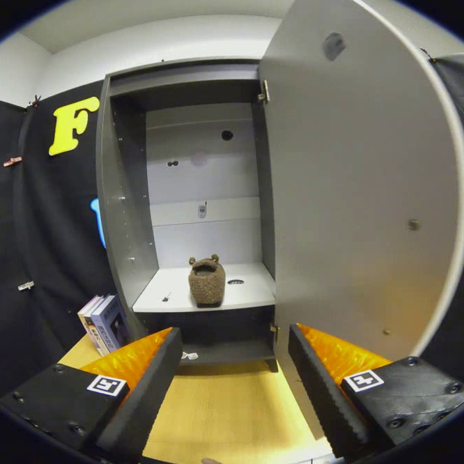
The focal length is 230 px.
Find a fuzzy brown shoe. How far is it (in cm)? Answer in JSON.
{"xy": [207, 281], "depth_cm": 46.6}
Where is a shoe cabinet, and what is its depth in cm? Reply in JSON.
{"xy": [196, 203], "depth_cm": 69.0}
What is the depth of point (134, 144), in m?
0.54
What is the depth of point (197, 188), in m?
0.68
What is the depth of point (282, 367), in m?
0.44
